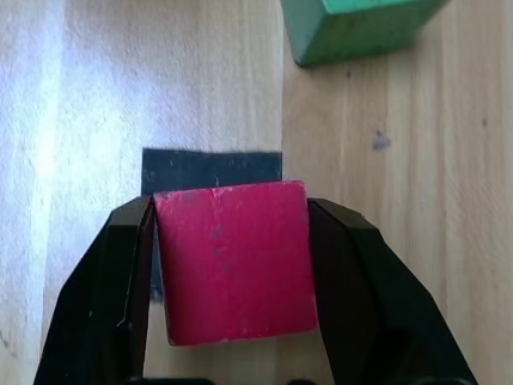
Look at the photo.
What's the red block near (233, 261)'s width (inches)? 1.5 inches.
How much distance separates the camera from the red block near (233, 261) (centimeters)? 11.8 centimeters.
